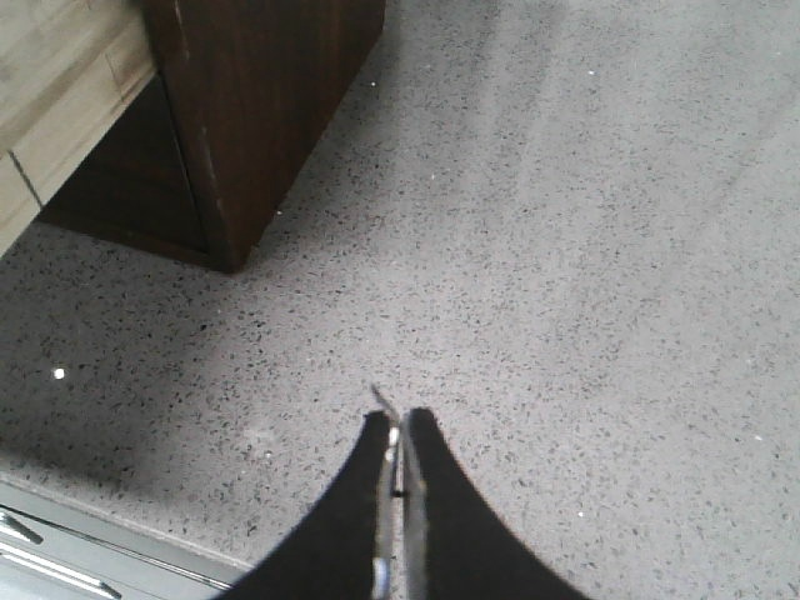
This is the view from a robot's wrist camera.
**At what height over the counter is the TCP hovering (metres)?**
0.143 metres

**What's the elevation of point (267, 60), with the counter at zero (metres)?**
0.093 metres

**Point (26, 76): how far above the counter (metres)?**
0.152 metres

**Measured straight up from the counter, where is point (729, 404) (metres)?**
0.000 metres

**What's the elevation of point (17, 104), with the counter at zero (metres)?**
0.148 metres

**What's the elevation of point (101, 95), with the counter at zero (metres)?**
0.129 metres

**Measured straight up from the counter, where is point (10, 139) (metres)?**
0.141 metres

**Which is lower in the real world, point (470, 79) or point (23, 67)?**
point (470, 79)

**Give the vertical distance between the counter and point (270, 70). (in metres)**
0.087 metres

